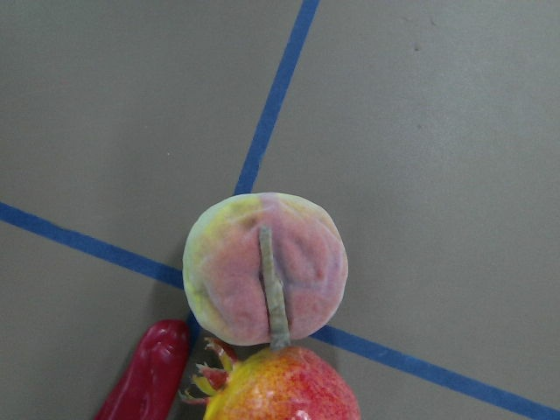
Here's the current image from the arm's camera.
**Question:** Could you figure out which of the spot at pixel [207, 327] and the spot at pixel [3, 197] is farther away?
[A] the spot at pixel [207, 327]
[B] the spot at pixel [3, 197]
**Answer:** [B]

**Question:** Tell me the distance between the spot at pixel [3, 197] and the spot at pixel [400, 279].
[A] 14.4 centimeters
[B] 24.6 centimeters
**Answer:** [B]

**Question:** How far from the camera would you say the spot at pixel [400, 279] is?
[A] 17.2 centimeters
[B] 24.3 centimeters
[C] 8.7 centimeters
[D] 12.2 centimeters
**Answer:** [B]

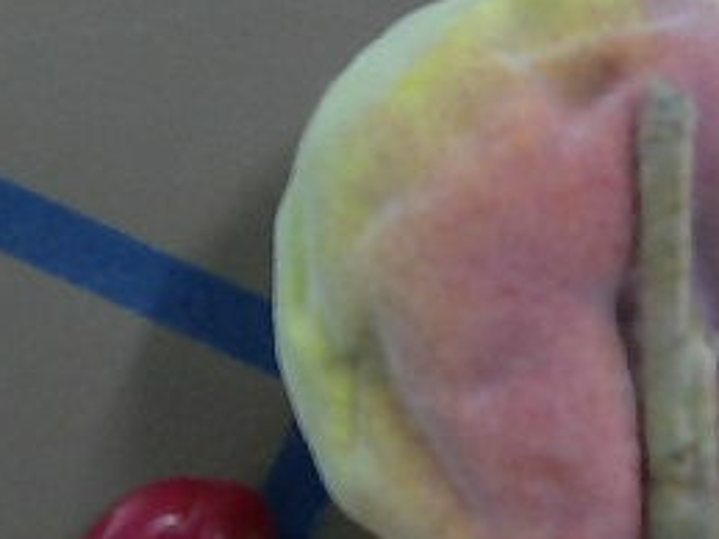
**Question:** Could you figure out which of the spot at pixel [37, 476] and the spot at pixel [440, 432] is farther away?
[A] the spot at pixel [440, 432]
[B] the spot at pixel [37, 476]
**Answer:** [B]

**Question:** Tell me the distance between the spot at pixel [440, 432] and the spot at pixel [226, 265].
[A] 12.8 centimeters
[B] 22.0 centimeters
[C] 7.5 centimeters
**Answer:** [C]

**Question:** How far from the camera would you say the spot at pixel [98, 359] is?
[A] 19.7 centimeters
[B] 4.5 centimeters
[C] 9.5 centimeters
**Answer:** [A]

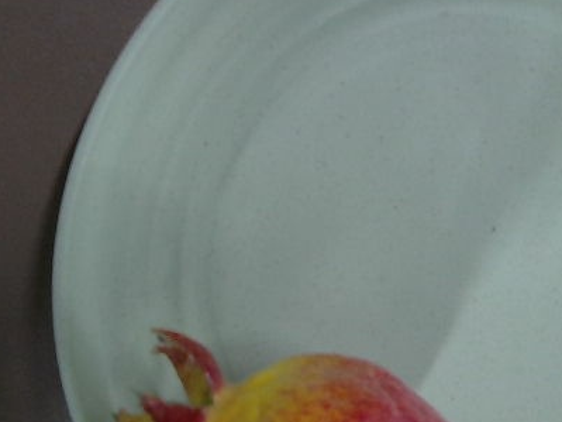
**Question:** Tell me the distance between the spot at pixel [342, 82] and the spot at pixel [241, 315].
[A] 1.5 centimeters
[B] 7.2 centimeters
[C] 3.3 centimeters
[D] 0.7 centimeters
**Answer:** [B]

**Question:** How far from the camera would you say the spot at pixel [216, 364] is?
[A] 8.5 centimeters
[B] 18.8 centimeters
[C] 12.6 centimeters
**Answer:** [B]

